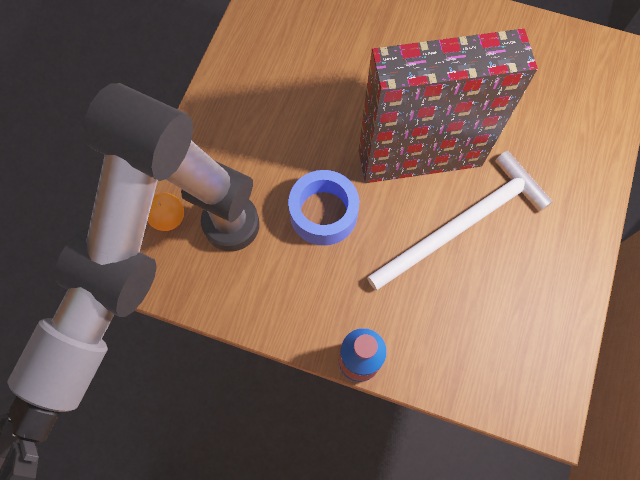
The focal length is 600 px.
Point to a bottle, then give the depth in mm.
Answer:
(362, 354), 768 mm

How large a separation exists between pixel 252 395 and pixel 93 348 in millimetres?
1190

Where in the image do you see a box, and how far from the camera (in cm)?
(441, 102), 78.6 cm

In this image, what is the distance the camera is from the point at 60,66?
211.2 cm

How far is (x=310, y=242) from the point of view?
956 millimetres

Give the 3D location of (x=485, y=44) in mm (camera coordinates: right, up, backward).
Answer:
(208, 246, -757)

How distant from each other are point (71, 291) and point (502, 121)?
2.015 ft

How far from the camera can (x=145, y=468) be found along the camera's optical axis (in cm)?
167.5

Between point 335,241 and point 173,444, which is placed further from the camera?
point 173,444

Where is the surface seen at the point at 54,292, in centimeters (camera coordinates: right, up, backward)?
(-81.3, -16.1, -184.2)

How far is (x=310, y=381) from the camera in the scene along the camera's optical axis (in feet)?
5.75

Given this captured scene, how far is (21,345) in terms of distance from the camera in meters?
1.79

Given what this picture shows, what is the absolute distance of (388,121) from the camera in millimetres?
811

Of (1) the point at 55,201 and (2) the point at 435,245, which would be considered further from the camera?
(1) the point at 55,201

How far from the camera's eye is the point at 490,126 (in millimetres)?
871

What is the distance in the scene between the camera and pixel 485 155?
963mm

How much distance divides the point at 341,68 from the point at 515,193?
37.3 centimetres

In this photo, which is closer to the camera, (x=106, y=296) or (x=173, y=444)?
(x=106, y=296)

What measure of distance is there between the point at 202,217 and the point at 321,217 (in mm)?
189
